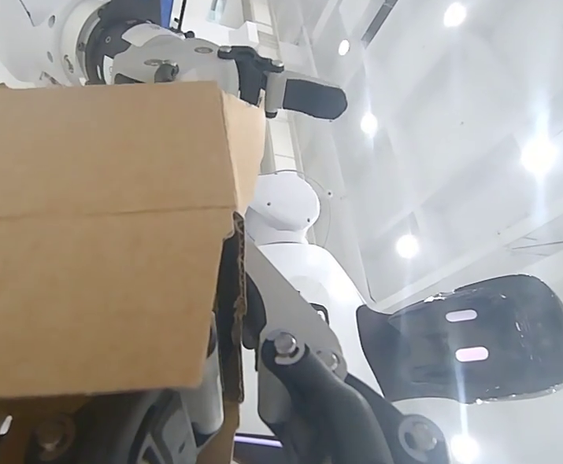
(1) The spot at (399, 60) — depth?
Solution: 5.166 m
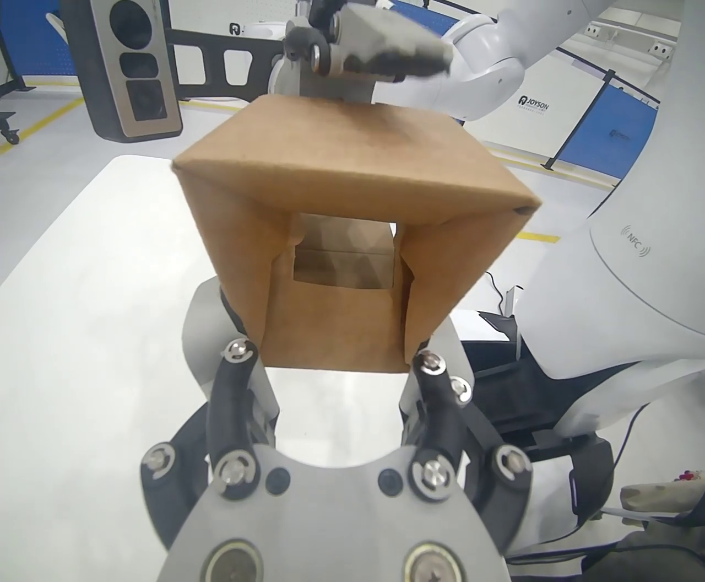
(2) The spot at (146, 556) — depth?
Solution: 0.192 m
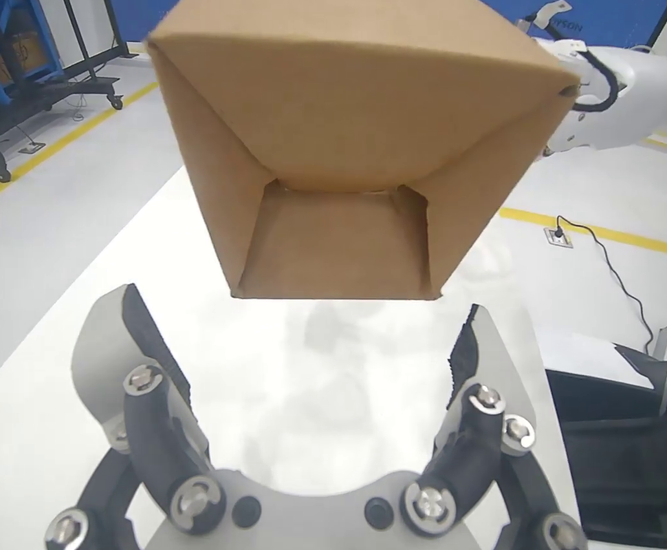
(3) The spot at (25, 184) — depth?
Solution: 1.462 m
